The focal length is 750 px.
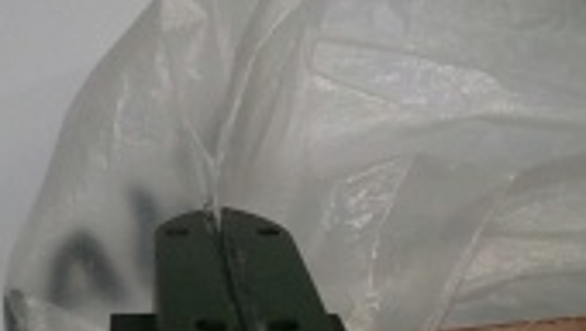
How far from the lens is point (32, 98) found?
237mm

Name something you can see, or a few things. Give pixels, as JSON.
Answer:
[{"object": "bag", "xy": [525, 112]}]

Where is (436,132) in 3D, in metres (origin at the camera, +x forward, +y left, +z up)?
(0.240, -0.041, 0.009)

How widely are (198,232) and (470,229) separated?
11.6 centimetres

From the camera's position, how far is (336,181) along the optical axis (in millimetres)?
219

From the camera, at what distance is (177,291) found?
0.300 feet

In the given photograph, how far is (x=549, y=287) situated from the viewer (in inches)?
8.35

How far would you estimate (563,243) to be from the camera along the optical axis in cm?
22.5

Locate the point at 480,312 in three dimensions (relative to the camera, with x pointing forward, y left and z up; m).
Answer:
(0.201, -0.046, -0.038)

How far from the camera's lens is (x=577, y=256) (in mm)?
222

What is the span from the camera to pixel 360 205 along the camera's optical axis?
21.4cm

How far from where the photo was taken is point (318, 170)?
8.65 inches
